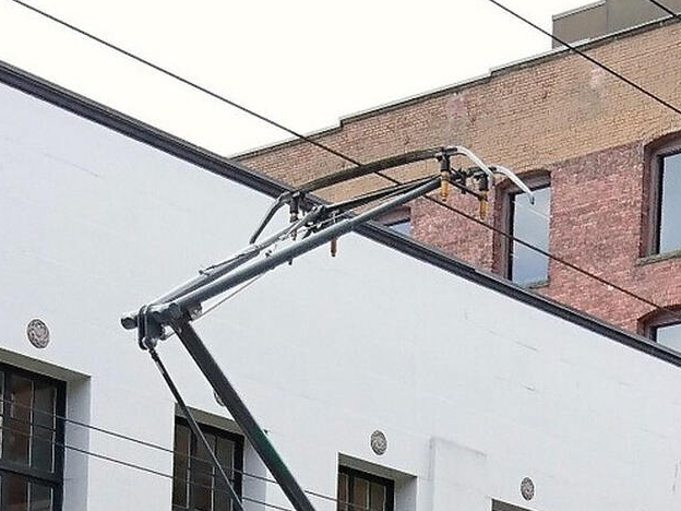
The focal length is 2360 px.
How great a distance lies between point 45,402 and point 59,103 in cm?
255

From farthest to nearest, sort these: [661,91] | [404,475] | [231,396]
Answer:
[661,91], [404,475], [231,396]

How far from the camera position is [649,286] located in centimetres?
3640

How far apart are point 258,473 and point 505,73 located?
59.4 feet

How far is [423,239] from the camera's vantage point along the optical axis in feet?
126

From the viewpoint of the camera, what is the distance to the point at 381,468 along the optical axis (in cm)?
2342

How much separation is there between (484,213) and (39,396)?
6958mm

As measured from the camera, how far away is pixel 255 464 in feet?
71.8

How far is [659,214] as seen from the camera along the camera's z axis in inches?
1458

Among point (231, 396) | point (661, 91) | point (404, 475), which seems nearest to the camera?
point (231, 396)

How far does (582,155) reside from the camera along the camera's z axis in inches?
1482

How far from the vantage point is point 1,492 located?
19.6m

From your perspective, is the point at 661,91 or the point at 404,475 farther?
the point at 661,91

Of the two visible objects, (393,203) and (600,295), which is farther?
(600,295)

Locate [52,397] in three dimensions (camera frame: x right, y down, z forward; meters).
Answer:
(-2.47, 1.22, 20.23)

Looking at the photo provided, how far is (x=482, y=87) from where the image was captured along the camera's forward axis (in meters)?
39.2

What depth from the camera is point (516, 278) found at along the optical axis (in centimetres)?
3808

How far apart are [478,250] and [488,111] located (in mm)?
2484

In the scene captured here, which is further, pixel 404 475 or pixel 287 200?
pixel 404 475

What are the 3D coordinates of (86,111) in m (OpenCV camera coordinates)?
(-2.19, -1.24, 20.37)

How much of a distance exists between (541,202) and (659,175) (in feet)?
7.34

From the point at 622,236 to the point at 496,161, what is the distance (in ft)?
9.36

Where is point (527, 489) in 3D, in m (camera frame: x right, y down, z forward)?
(1.98, 2.48, 25.04)
